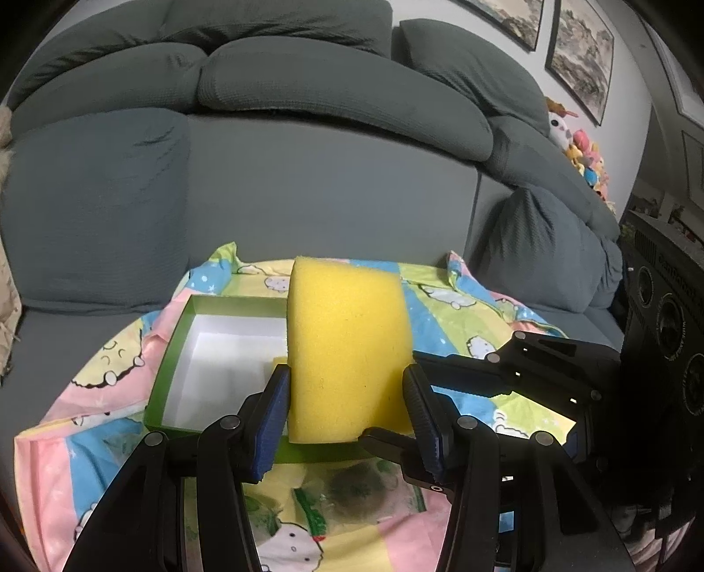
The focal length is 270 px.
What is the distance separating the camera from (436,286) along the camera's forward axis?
605mm

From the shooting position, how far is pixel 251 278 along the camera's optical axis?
51.8 centimetres

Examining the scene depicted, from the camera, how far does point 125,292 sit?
0.317 metres

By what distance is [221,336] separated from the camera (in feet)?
1.198

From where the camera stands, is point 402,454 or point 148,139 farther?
point 148,139

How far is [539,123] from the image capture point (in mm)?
589

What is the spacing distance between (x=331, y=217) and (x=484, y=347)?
1.357 ft

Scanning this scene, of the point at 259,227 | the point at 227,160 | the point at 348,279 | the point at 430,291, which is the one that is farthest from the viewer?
the point at 430,291

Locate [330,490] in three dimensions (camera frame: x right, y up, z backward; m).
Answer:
(-0.017, -0.166, -0.196)

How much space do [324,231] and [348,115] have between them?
0.261 metres

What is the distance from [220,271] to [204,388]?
27.0 cm

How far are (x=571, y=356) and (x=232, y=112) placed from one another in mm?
628

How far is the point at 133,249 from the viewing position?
1.008 feet

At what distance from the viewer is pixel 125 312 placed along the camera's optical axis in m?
0.333

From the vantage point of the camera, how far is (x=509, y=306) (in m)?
0.598

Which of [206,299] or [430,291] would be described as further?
[430,291]

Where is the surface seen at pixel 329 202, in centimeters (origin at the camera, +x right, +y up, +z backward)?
(-4.4, 21.2, -55.8)

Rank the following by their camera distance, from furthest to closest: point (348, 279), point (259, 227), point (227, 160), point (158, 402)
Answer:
point (259, 227)
point (227, 160)
point (158, 402)
point (348, 279)

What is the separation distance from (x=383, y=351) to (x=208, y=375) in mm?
279

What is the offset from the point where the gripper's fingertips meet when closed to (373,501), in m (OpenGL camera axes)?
(0.021, -0.137, -0.055)

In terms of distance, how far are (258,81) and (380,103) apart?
0.247 metres

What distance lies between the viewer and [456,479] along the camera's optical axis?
0.065 m

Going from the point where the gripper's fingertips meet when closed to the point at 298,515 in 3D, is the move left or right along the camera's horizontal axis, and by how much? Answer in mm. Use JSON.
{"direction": "left", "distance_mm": 49}

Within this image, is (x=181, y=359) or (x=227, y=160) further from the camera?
(x=227, y=160)

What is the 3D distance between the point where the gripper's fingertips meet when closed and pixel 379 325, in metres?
0.027

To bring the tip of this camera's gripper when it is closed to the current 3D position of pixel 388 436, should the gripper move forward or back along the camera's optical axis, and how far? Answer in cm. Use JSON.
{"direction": "back", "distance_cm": 3.2}

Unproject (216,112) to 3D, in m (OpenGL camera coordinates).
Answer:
(-0.271, 0.384, -0.406)
